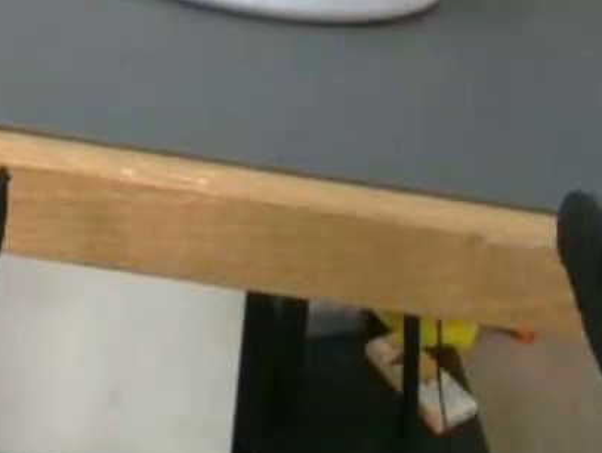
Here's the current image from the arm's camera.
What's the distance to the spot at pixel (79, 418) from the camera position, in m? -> It's about 1.080 m away.
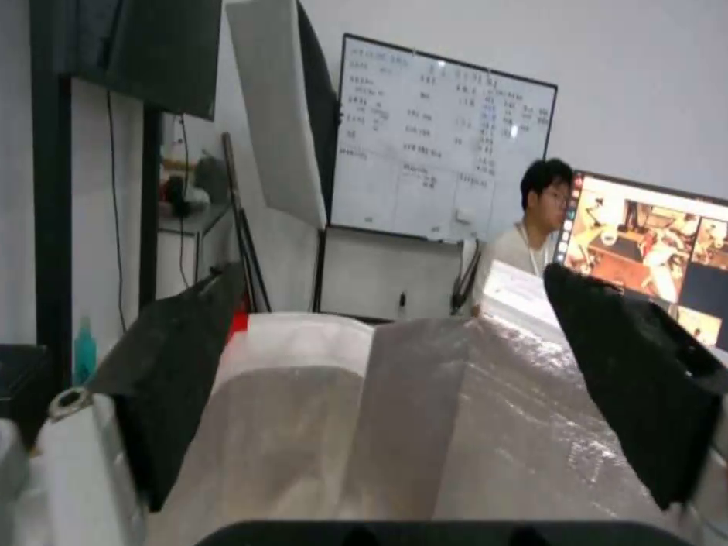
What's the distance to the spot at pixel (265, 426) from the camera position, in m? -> It's about 0.245 m away.
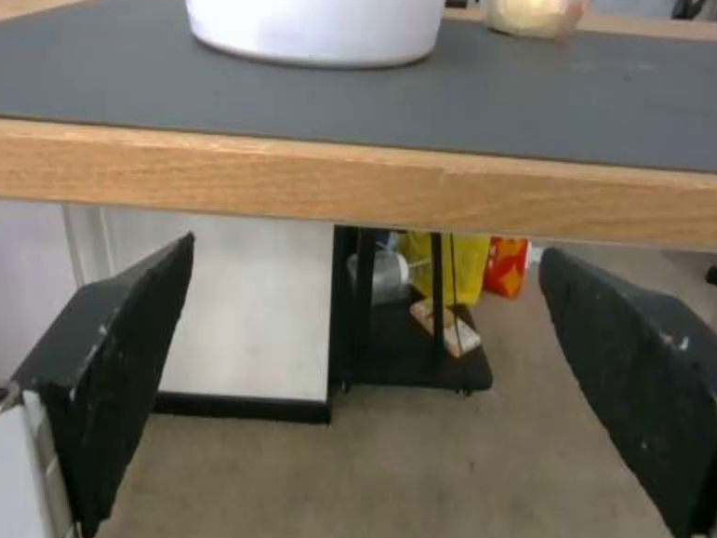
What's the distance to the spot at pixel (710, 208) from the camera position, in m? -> It's about 0.207 m away.
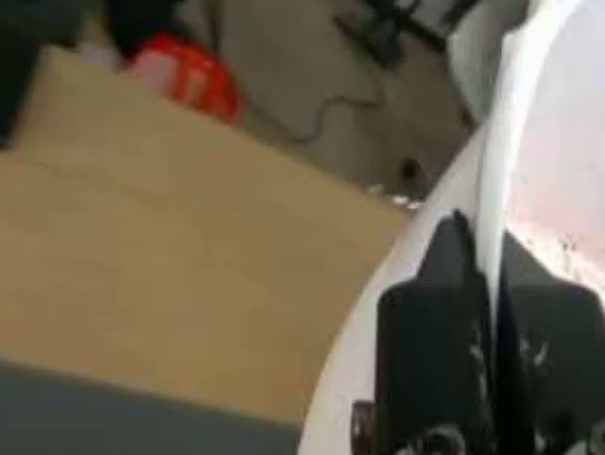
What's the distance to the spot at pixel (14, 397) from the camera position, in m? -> It's about 0.483 m away.
